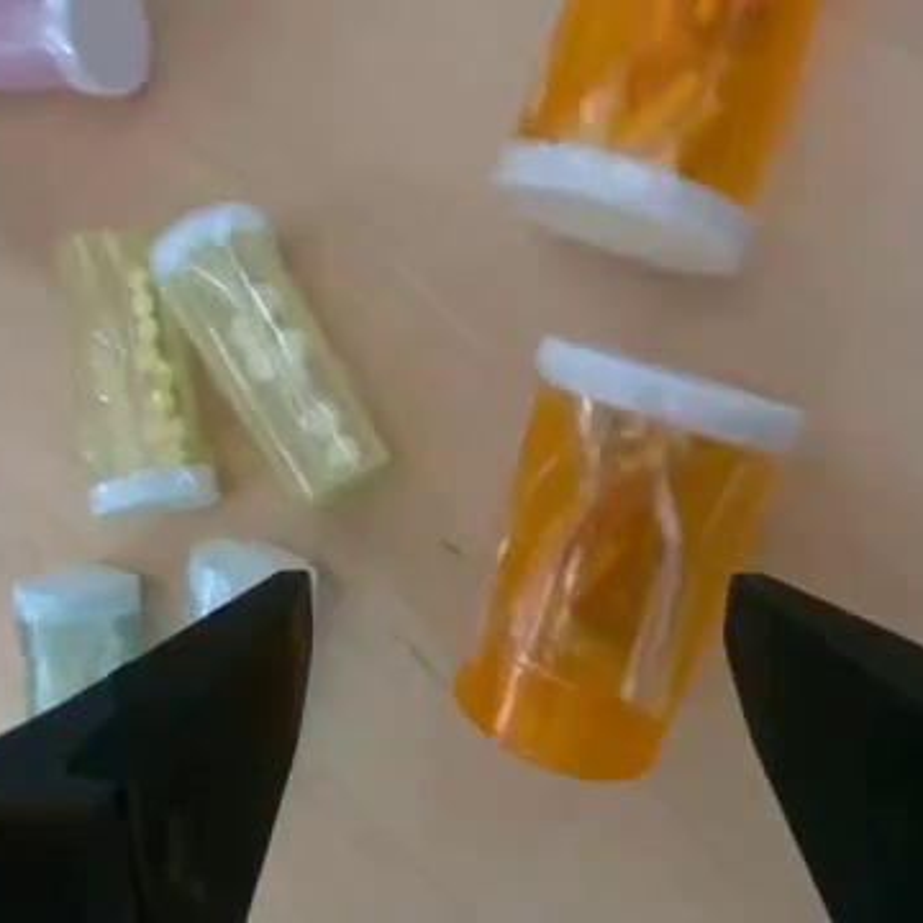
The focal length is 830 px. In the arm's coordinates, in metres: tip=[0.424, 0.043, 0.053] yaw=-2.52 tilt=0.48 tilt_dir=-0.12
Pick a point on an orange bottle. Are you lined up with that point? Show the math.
Orange bottle: pixel (624, 555)
Going straight down, the gripper lands at: (576, 575)
Gap right in the picture: about 0.007 m
Gap up in the picture: about 0.003 m
Picture right, in the arm's axes = (cos(yaw), sin(yaw)) = (cos(-2.52), sin(-2.52)) = (-0.813, -0.582)
Picture up, in the arm's axes = (-sin(yaw), cos(yaw)) = (0.582, -0.813)
Move = gap right * picture right + gap up * picture up = 0.007 * (-0.813, -0.582) + 0.003 * (0.582, -0.813) = (-0.004, -0.007) m
Goal = tip + move = (0.424, 0.043) + (-0.004, -0.007) = (0.420, 0.036) m
Distance to move = sqrt((-0.004)^2 + (-0.007)^2) = 0.008 m
Lined up (within 0.02 m)? 0.008 < 0.02, so yes
